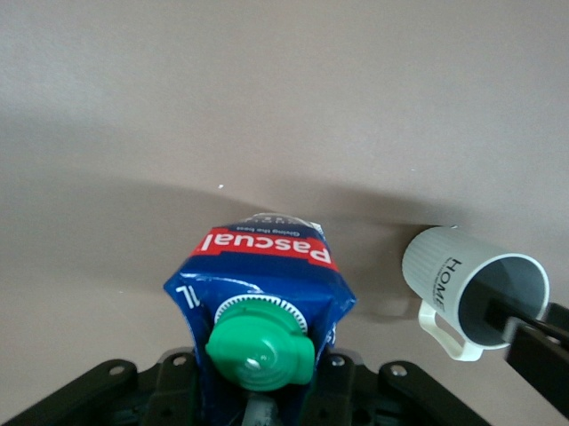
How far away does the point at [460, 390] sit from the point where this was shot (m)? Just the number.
0.40

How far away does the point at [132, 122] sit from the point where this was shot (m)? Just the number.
0.29

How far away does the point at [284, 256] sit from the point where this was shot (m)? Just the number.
0.13

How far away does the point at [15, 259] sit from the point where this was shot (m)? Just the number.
0.30

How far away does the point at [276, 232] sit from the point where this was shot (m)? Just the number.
0.15

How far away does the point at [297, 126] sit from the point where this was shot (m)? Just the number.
0.31

